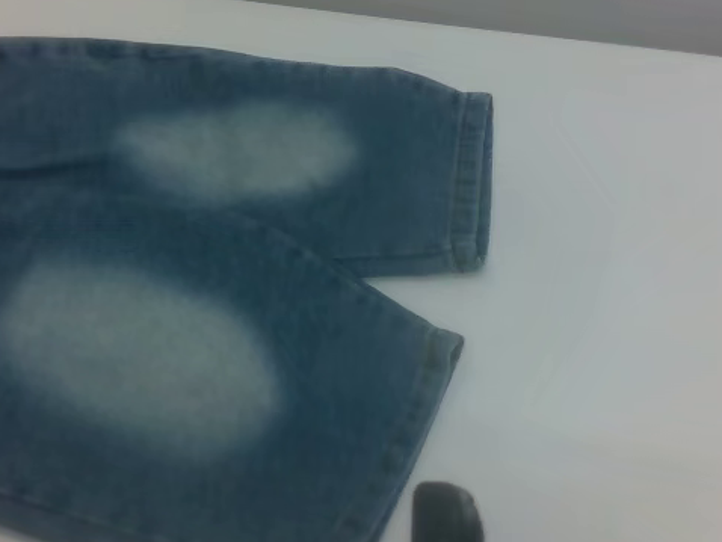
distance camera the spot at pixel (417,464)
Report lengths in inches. It's 19.4 inches away.
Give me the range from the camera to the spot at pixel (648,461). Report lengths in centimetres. About 49.9 centimetres.
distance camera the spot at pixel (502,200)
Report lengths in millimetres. The camera is 627 millimetres from the spot at pixel (502,200).
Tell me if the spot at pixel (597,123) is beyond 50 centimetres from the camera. yes
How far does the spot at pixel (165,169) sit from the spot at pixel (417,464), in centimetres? Approximately 27.3 centimetres.
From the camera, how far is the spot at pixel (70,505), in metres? I'd estimate 0.449 metres.
